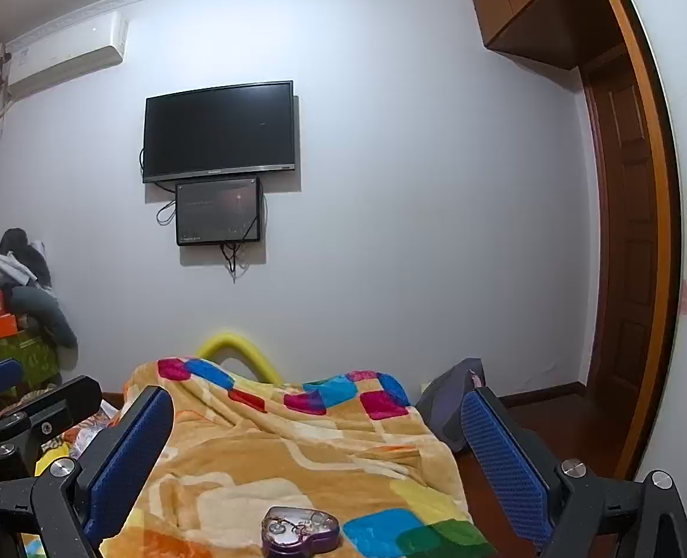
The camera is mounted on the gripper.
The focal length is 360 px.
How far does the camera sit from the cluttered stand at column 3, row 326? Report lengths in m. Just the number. 1.1
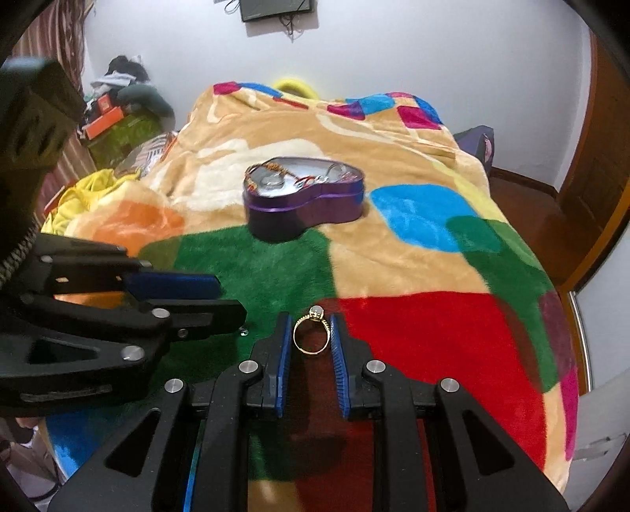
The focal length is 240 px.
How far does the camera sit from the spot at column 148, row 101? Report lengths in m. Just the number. 1.1
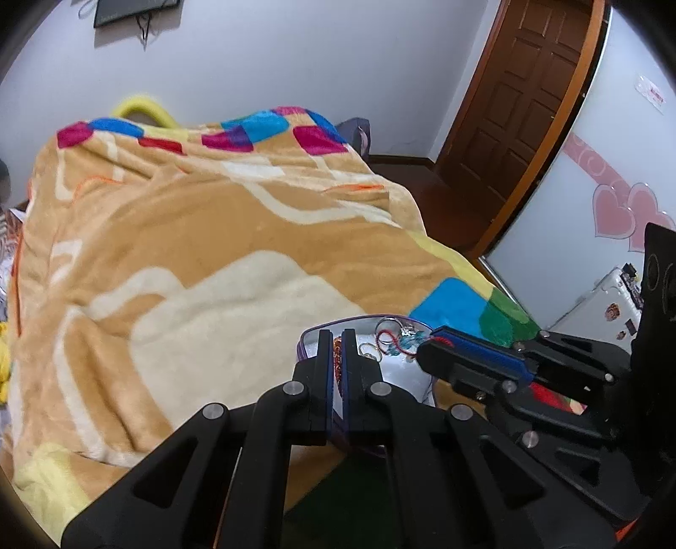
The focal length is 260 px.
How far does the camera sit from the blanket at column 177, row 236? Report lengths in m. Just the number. 0.2
